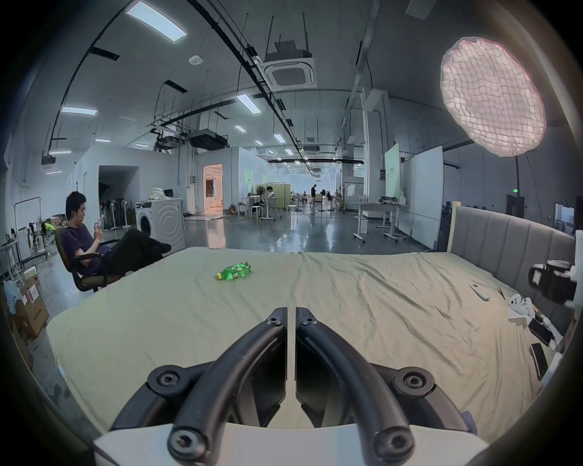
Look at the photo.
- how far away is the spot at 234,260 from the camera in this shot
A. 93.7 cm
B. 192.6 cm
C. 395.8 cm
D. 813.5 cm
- A
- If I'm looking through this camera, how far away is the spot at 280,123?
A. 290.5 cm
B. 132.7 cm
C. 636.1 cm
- C
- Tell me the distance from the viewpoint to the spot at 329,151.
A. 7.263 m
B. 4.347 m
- A
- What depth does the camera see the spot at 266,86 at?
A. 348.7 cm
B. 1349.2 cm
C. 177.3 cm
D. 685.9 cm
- A
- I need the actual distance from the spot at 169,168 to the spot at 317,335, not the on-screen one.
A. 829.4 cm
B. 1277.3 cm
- A
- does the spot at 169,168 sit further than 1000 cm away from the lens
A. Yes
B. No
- B
